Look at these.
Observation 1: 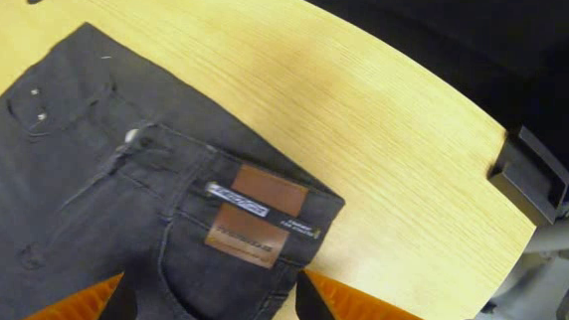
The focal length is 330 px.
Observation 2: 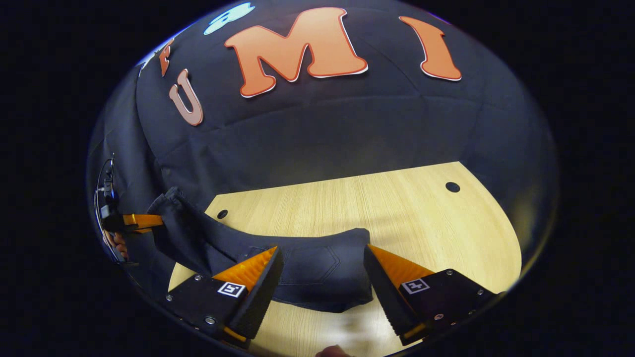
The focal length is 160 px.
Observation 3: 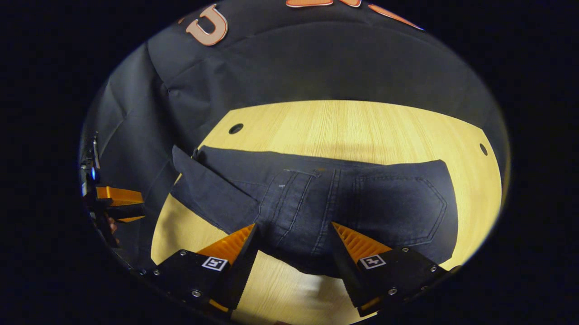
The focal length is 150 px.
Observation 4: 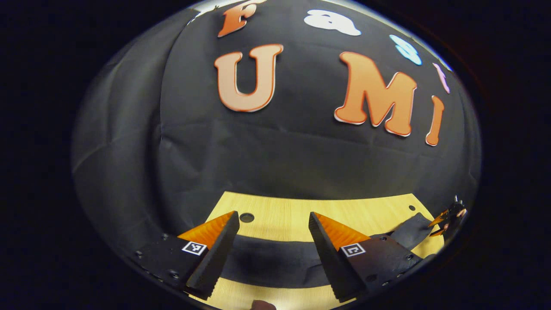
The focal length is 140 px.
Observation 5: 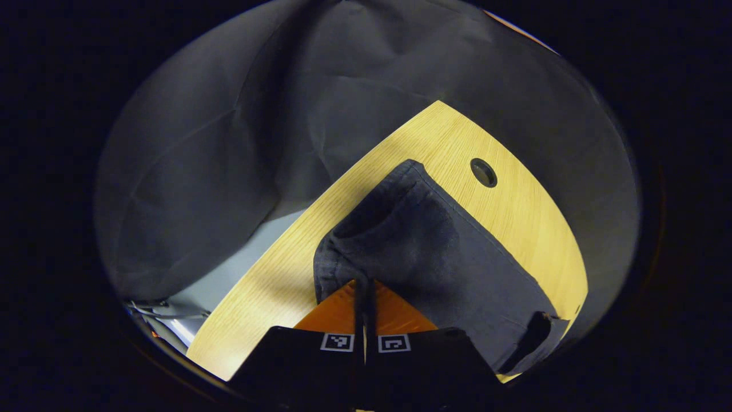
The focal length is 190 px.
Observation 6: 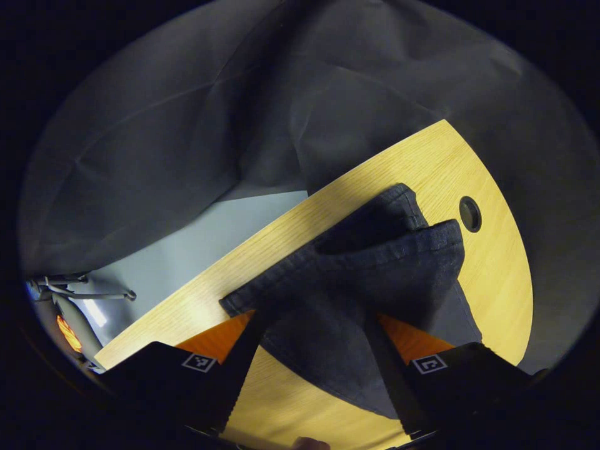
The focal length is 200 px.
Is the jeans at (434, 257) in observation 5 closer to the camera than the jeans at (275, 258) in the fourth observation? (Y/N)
Y.

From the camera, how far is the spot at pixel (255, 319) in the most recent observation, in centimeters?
Around 13.1 centimetres.

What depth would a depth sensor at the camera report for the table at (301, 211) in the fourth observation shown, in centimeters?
Around 53.0 centimetres.

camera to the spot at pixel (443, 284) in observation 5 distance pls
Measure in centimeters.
Around 15.8 centimetres.

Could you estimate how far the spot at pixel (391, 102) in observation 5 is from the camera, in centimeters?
Around 41.7 centimetres.

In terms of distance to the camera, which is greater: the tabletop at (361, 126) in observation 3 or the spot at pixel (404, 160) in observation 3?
The tabletop at (361, 126) in observation 3.

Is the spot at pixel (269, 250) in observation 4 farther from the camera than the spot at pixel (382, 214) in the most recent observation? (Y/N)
Y.

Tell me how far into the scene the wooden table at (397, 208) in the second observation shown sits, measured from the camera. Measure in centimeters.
Around 39.0 centimetres.

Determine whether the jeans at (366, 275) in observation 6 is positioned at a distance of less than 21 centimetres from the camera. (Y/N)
Y.

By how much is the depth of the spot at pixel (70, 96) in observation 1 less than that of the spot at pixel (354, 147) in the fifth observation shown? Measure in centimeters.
34.4 centimetres.

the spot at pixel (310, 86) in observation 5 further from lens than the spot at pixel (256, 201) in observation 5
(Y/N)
N.

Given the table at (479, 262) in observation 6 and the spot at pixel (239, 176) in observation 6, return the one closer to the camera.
The table at (479, 262) in observation 6.

